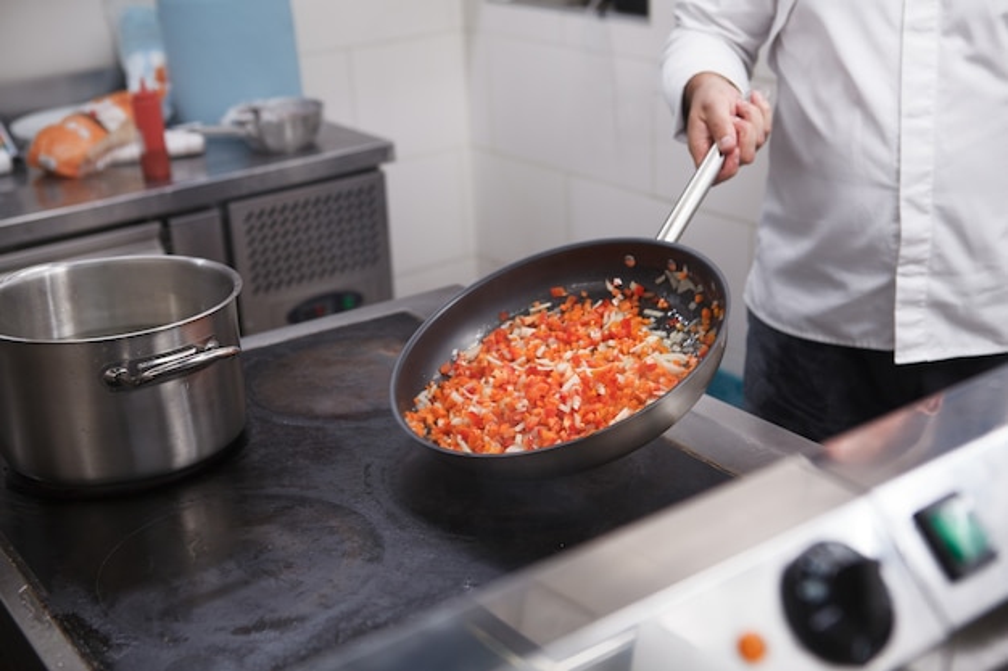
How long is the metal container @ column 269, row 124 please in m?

0.21

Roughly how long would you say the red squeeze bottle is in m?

0.15

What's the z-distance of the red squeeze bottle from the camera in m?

2.60

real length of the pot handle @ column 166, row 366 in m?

0.13

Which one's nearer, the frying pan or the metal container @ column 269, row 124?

frying pan

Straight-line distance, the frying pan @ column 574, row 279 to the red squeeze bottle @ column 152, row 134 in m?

0.97

